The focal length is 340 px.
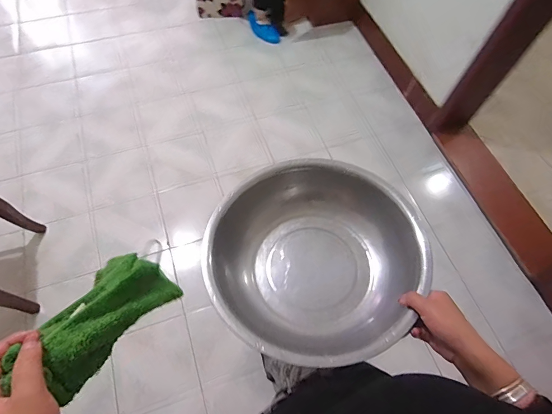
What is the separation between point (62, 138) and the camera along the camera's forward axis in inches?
70.00

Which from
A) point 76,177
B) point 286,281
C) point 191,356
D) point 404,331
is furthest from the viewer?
point 76,177

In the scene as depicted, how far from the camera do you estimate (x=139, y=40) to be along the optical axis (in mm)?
2146

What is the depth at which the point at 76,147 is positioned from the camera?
5.777 ft

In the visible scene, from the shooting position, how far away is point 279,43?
6.981ft

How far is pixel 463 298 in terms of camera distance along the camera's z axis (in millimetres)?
1498

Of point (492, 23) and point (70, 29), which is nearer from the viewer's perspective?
point (492, 23)

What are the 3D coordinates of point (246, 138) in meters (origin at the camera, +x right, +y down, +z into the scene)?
(-0.154, -0.363, 1.802)

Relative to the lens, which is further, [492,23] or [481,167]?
[481,167]

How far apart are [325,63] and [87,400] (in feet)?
6.711

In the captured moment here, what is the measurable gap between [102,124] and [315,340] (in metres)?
1.769

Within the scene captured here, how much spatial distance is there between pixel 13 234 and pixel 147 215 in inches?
22.45

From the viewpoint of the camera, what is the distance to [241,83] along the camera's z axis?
1.967m

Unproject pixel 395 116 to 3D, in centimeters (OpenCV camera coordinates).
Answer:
(68.4, -51.9, 194.9)

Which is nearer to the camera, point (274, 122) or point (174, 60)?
point (274, 122)

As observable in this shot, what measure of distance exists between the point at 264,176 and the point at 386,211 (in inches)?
8.84

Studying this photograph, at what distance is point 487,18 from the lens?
1453 millimetres

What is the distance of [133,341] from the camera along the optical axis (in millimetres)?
1329

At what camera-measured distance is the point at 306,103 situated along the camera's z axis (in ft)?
6.484

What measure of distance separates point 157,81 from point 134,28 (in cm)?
63.7

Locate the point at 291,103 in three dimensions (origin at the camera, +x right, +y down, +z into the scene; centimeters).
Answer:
(8.8, -60.2, 197.1)

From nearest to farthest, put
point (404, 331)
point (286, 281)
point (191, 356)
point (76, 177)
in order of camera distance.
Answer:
point (404, 331)
point (286, 281)
point (191, 356)
point (76, 177)

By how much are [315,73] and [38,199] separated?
1.626 metres
